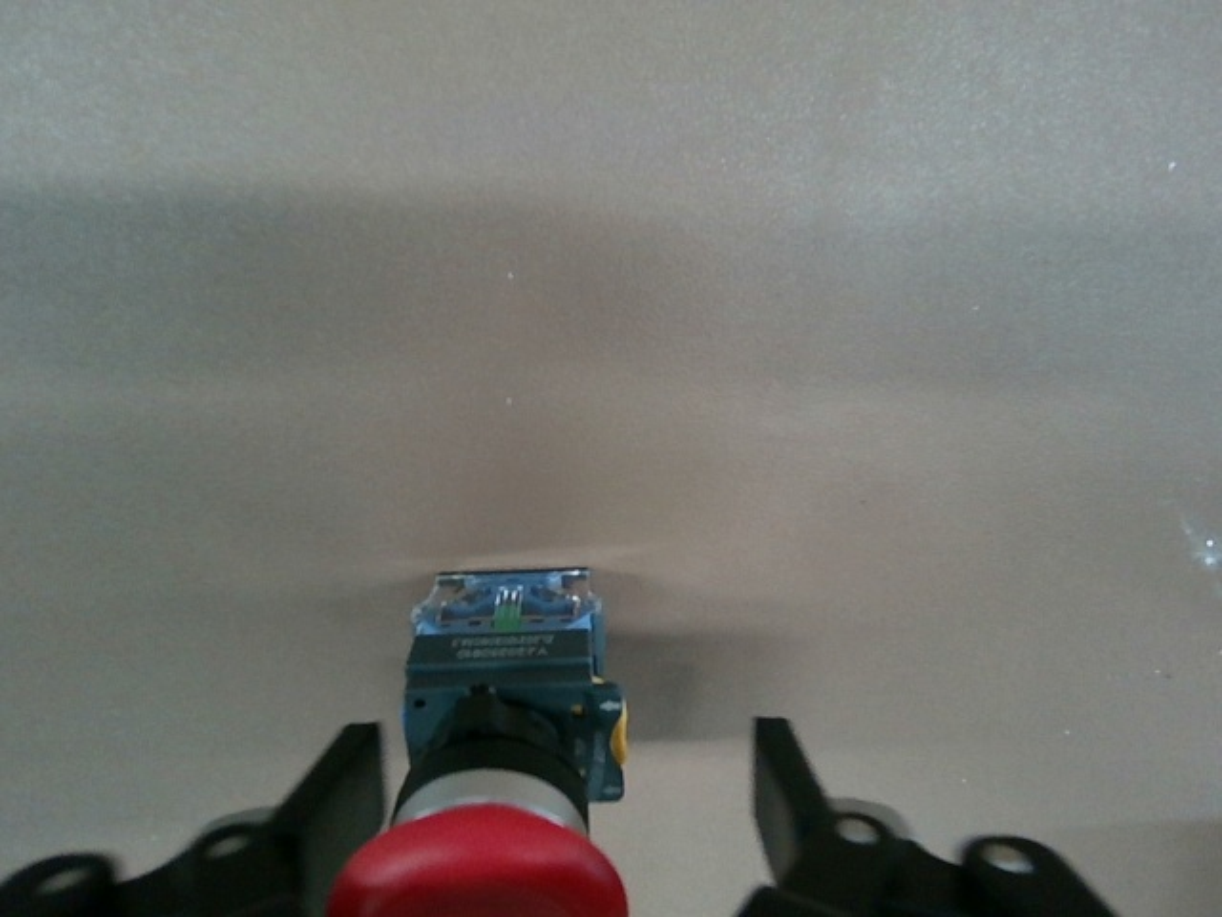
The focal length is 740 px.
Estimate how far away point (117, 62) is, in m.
0.121
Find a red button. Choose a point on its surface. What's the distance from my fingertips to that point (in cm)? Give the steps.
Where the fingertips would meet: pixel (570, 746), depth ≈ 16.4 cm
Red button: pixel (468, 860), depth ≈ 9.0 cm
Ahead = object depth - fingertip depth = 9.0 - 16.4 = -7.4 cm
Right of the fingertips ≈ -0.8 cm
Down from the fingertips ≈ -1.4 cm
Total distance = √(ahead² + right² + down²) = √((-7.4)² + (-0.8)² + (-1.4)²) = 7.6 cm
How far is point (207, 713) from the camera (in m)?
0.165
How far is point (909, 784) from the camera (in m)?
0.186
